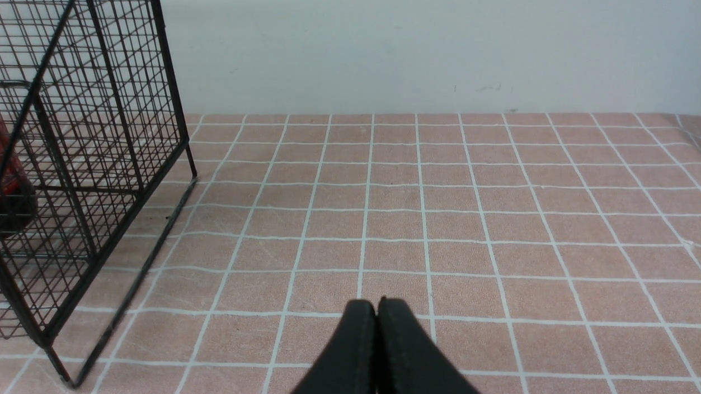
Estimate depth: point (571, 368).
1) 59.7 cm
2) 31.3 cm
2) 31.3 cm

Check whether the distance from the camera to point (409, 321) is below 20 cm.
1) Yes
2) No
1) Yes

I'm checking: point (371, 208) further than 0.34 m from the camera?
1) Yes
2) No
1) Yes

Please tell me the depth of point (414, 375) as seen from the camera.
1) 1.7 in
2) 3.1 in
2) 3.1 in

